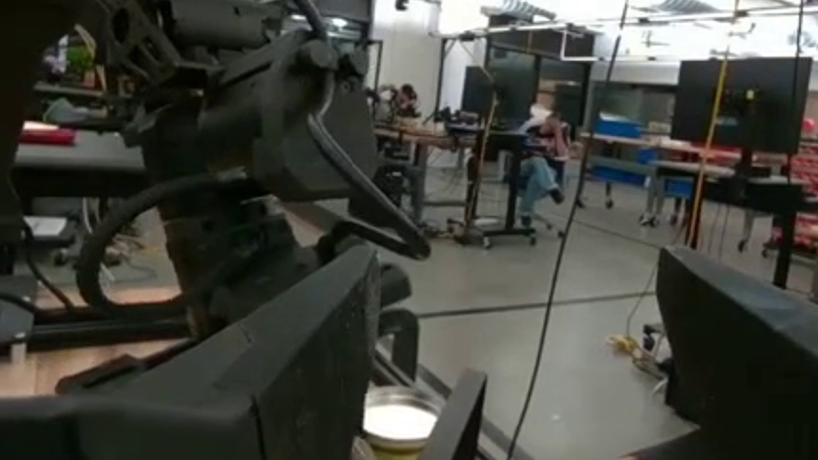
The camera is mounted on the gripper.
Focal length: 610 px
EE-frame vertical error the can at (400, 411)	down: 23.5 centimeters
measured depth of the can at (400, 411)	39.5 centimeters
left or right the can at (400, 411)	left
